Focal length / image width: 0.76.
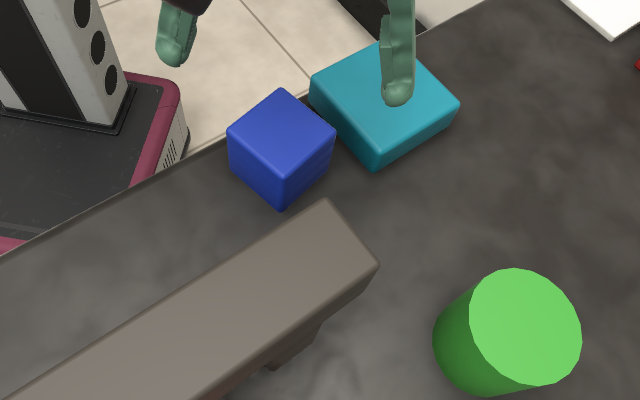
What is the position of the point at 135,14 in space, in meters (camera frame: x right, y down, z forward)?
(-0.523, -0.525, 1.395)

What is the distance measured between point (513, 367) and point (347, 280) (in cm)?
10.6

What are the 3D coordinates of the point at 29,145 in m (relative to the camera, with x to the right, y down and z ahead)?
(-0.535, -0.100, 0.907)

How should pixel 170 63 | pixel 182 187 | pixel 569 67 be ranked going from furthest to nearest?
pixel 569 67 → pixel 182 187 → pixel 170 63

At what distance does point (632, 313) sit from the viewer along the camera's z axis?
326 millimetres

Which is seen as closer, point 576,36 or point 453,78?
point 453,78

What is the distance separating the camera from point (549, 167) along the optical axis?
1.221 ft

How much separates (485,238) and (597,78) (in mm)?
196

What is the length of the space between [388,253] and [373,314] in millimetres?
43

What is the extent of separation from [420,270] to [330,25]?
126.8cm

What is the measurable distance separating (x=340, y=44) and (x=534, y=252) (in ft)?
3.929

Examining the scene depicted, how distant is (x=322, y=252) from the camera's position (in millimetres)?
204

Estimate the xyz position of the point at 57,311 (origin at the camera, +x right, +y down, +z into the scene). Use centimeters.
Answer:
(-15.3, 6.5, 28.7)

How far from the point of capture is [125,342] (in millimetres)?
180

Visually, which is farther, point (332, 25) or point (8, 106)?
point (332, 25)

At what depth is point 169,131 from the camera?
0.987m

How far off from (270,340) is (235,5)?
143.2cm

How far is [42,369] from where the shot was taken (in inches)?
10.73

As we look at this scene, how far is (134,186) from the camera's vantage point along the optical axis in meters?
0.331

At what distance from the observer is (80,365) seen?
0.175 metres

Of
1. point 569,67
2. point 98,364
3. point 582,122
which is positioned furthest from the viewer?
point 569,67

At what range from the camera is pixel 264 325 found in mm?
188
